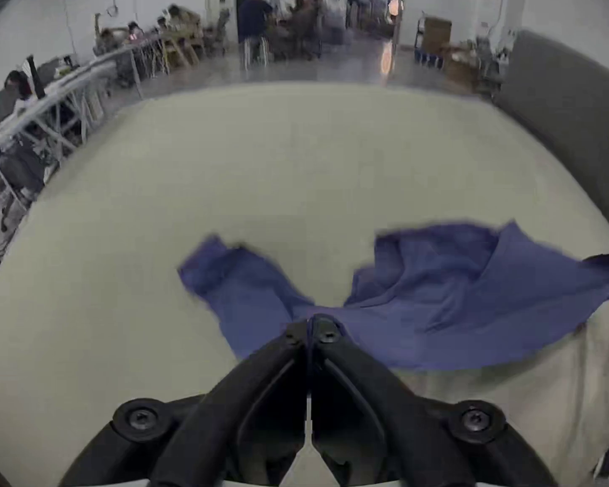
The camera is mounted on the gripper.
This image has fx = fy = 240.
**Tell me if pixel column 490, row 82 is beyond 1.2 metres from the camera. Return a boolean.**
True

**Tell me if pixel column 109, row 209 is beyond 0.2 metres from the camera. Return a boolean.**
True

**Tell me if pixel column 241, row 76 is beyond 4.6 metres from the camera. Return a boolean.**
False

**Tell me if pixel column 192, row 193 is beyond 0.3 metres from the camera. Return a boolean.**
True

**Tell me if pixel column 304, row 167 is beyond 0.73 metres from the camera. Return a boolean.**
False

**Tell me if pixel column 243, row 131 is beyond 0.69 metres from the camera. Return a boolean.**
False

